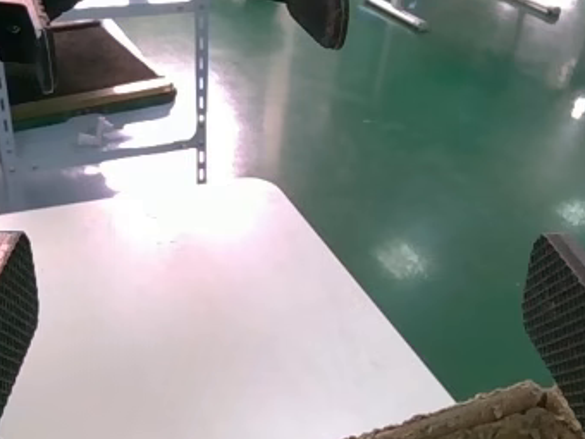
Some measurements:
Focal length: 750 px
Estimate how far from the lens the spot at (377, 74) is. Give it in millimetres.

3399

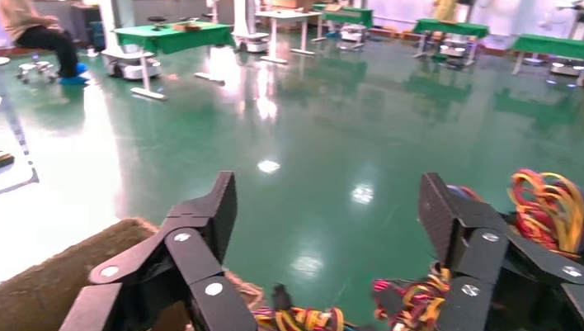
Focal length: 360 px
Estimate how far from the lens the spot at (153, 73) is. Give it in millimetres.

4539

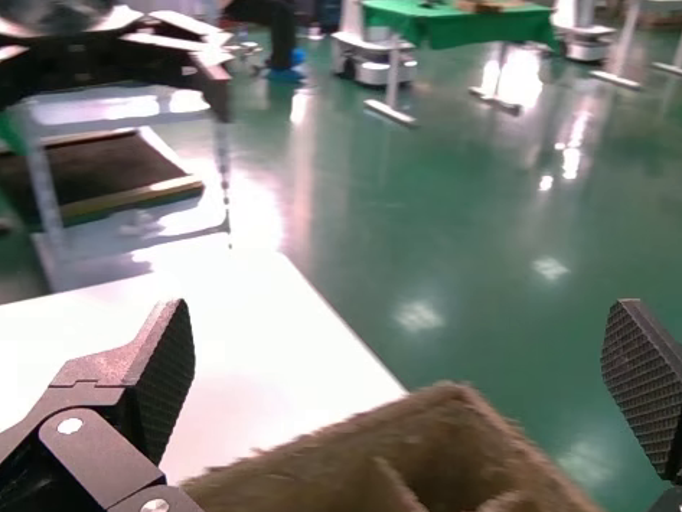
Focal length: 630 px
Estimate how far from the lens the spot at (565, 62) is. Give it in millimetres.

5771

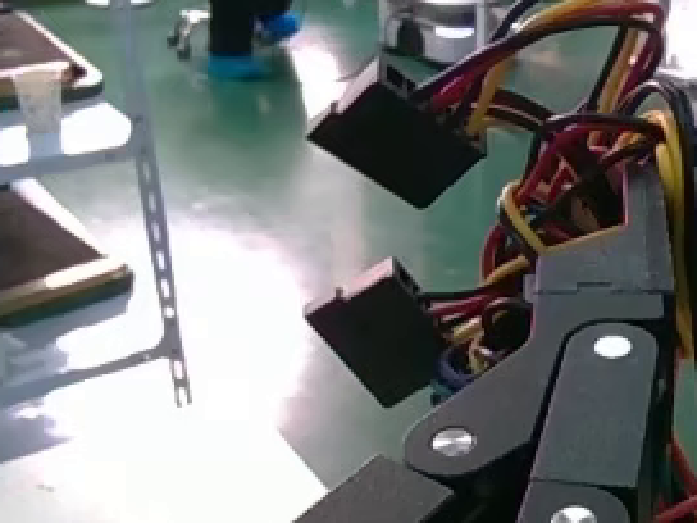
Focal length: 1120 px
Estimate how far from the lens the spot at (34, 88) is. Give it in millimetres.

1849

